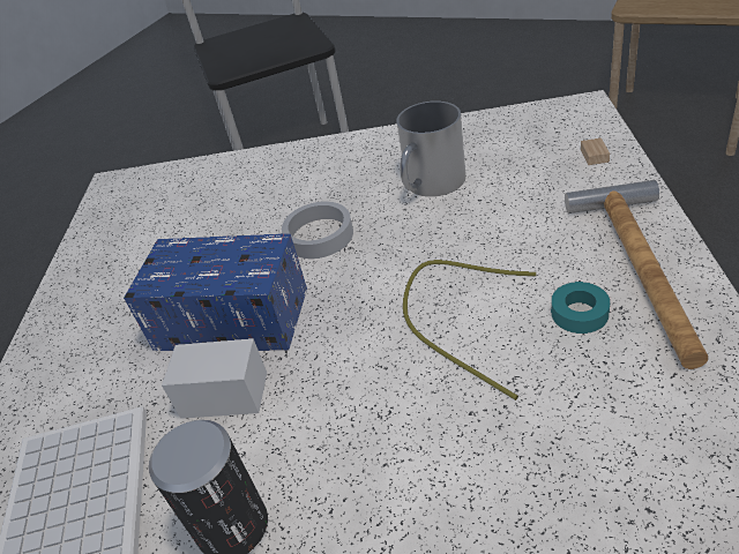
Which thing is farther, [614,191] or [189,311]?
[614,191]

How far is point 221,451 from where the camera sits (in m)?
0.52

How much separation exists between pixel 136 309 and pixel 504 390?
408 mm

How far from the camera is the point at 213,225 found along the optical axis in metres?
0.97

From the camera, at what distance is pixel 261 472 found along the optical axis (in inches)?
25.37

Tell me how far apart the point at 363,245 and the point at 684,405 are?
16.79 inches

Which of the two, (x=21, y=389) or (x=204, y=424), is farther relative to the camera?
(x=21, y=389)

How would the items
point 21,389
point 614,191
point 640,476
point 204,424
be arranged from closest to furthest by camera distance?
point 204,424
point 640,476
point 21,389
point 614,191

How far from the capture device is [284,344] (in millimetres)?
752

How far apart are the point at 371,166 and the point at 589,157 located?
0.32m

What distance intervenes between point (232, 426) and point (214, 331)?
11.6 centimetres

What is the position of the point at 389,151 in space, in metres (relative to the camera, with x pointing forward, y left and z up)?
(1.041, -0.031, 0.195)

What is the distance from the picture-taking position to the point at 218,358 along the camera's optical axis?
68.8cm

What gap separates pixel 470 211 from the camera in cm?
89.5

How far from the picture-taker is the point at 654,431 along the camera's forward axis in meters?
0.61

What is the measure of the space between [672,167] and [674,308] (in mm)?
1701

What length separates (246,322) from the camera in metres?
0.73

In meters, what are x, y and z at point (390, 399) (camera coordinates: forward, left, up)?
(0.684, -0.022, -0.125)

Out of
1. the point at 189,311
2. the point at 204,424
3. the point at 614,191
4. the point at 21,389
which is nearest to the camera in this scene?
the point at 204,424

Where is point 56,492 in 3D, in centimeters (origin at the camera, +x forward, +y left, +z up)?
(64.8, 30.3, -20.8)

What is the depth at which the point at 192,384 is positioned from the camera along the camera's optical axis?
0.67 m

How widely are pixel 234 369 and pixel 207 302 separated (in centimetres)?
9.2

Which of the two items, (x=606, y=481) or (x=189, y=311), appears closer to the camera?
(x=606, y=481)
